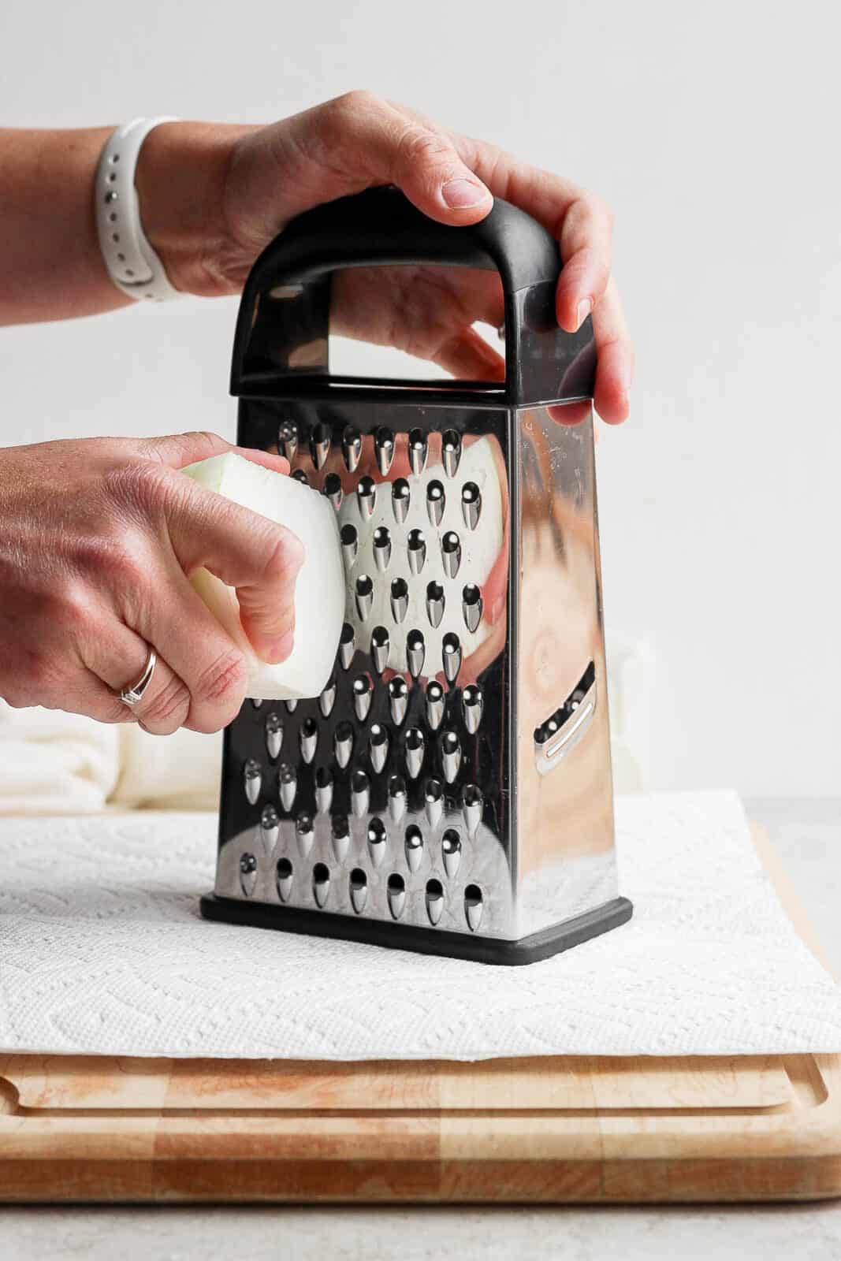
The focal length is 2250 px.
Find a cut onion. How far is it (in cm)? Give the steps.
Location: (309, 578)
Edge pixels: (256, 464), (309, 697)
Size in the image = sqrt((309 - 256)^2 + (697 - 464)^2) = 239 px
True size: about 7.3 cm
Distance from the camera = focal length * true size / size in the image = 2250 * 7.3 / 239 = 68.7 cm
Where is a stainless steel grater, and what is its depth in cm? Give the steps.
Location: (429, 618)
Edge pixels: (391, 189), (441, 952)
Size in the image = sqrt((441 - 391)^2 + (952 - 189)^2) = 765 px
True size: about 23.8 cm
Distance from the camera = focal length * true size / size in the image = 2250 * 23.8 / 765 = 70.0 cm
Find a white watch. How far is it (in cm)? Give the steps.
Location: (126, 217)
Edge pixels: (117, 128), (136, 298)
Size in the image = sqrt((136 - 117)^2 + (298 - 128)^2) = 171 px
True size: about 6.5 cm
Distance from the camera = focal length * true size / size in the image = 2250 * 6.5 / 171 = 85.5 cm
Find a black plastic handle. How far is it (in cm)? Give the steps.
Location: (400, 241)
Edge pixels: (243, 289), (589, 325)
Size in the image = sqrt((589 - 243)^2 + (325 - 289)^2) = 348 px
True size: about 10.8 cm
Distance from the camera = focal length * true size / size in the image = 2250 * 10.8 / 348 = 69.8 cm
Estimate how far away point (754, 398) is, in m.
1.074
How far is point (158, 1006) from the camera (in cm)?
64.3
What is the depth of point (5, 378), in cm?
112.0
